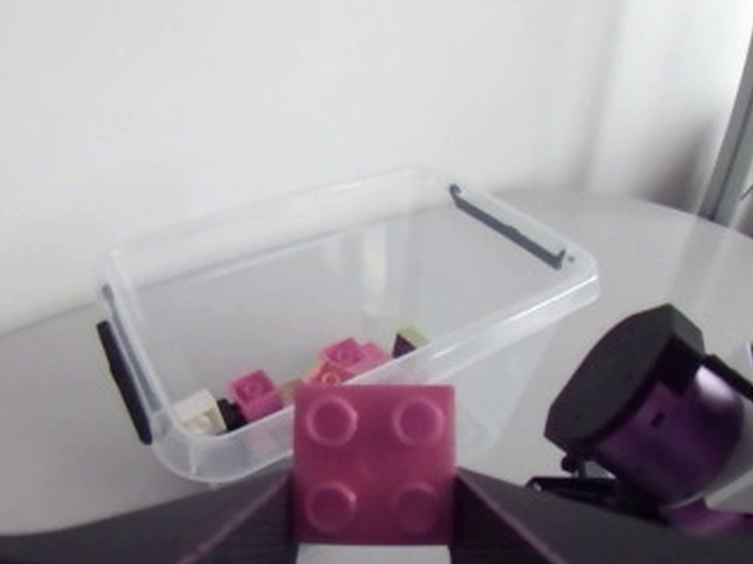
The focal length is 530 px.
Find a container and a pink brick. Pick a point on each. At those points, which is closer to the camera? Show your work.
Container: pixel (376, 255), depth ≈ 43.6 cm
Pink brick: pixel (376, 429), depth ≈ 9.7 cm
Comparison: 9.7 < 43.6
Closer to the camera: pink brick
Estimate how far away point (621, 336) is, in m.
0.203
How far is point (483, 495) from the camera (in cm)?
8.1
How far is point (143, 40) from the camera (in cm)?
42.2
